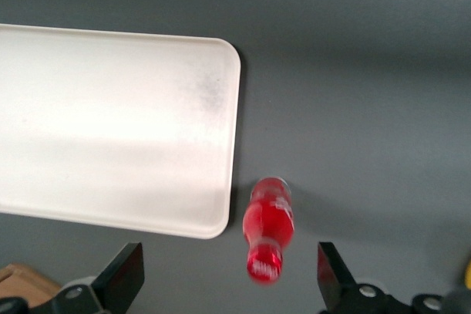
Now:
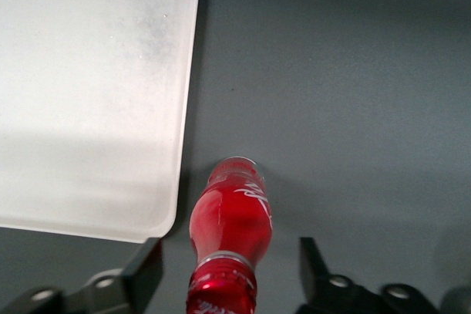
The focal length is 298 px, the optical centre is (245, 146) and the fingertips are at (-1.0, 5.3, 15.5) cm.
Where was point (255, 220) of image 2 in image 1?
[282, 223]
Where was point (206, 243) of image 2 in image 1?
[253, 235]
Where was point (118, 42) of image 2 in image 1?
[186, 99]
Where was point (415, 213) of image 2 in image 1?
[411, 216]
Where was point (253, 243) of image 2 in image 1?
[281, 236]
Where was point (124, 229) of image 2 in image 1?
[192, 228]
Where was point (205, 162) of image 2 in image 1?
[248, 180]
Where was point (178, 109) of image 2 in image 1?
[228, 144]
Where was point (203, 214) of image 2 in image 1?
[250, 218]
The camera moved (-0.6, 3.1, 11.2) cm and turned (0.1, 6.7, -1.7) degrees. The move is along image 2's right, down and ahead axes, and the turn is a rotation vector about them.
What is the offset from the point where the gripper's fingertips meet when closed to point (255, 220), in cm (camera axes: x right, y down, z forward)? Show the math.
In image 1: (282, 223)
Lens distortion: small, but the point shifts too little to triangulate reliably
Depth ≈ 16.4 cm
Right of the camera = (x - centre x) · depth / focal length = (255 - 245) · 16.4 / 298 = 0.6 cm
Down from the camera = (y - centre y) · depth / focal length = (220 - 146) · 16.4 / 298 = 4.1 cm
From the fingertips = (right, down, depth) - fingertips = (0.6, 4.1, 16.4) - (-1.0, 5.3, 15.5) = (1.6, -1.2, 0.9) cm
If I closed now, would that point be between the fingertips? maybe
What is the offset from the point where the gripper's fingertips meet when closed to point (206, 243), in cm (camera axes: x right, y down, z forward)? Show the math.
In image 1: (253, 235)
Lens distortion: small
Corrected for the turn = (253, 235) rotated by (-0.1, -6.7, 1.7) degrees = (215, 236)
Disparity in x = 215 - 206 = 9 px, too small to triangulate
Depth ≈ 14.5 cm
Right of the camera = (x - centre x) · depth / focal length = (206 - 245) · 14.5 / 298 = -1.9 cm
Down from the camera = (y - centre y) · depth / focal length = (243 - 146) · 14.5 / 298 = 4.7 cm
From the fingertips = (right, down, depth) - fingertips = (-1.9, 4.7, 14.5) - (-1.0, 5.3, 15.5) = (-0.9, -0.6, -1.0) cm
If I closed now, would that point be between the fingertips? yes
